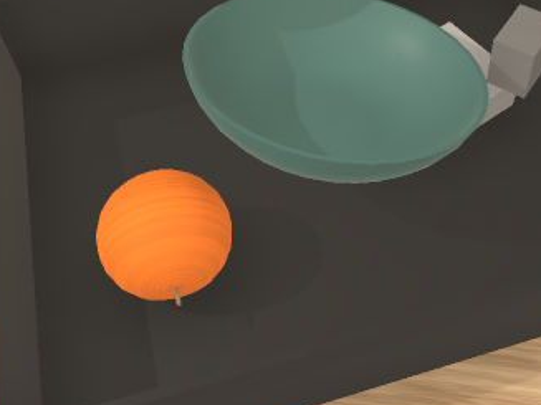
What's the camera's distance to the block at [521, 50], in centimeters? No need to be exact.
44
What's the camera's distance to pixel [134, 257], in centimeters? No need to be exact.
39
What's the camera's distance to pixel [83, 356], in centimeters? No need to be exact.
43
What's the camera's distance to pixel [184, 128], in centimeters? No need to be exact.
51
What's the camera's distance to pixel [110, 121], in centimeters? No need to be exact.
52
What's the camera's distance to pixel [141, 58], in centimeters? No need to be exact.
55
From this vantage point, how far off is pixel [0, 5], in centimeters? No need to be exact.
49
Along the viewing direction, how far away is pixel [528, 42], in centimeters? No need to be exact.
44
